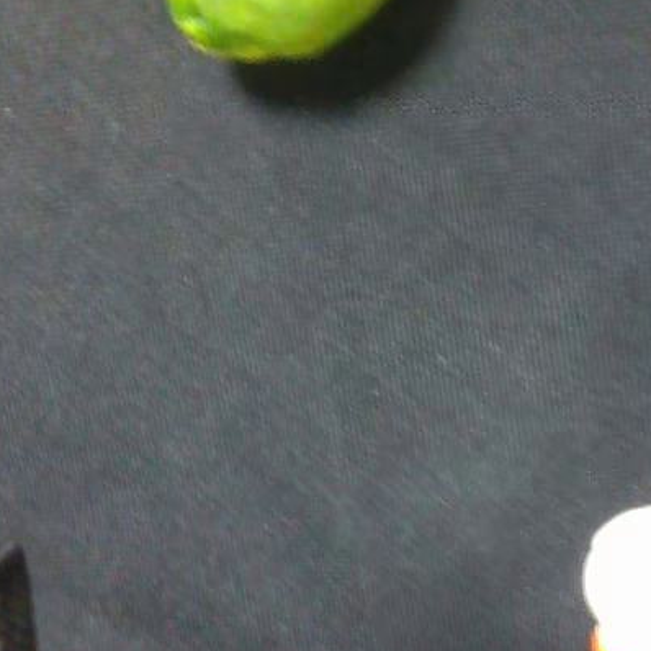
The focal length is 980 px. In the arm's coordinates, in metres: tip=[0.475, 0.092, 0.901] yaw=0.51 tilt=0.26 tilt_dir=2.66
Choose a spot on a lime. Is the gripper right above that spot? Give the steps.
Lime: pixel (242, 10)
Where the gripper would land: (473, 357)
Offset right in the picture: about -0.053 m
Offset up in the picture: about 0.092 m
Picture right, in the arm's axes = (cos(yaw), sin(yaw)) = (cos(0.51), sin(0.51)) = (0.873, 0.488)
Picture up, in the arm's axes = (-sin(yaw), cos(yaw)) = (-0.488, 0.873)
Move = offset right * picture right + offset up * picture up = -0.053 * (0.873, 0.488) + 0.092 * (-0.488, 0.873) = (-0.091, 0.054) m
New position = tip + move = (0.475, 0.092) + (-0.091, 0.054) = (0.384, 0.146) m
Length of the move = sqrt((-0.091)^2 + 0.054^2) = 0.106 m
Lined up (within 0.02 m)? 0.106 >= 0.02, so no
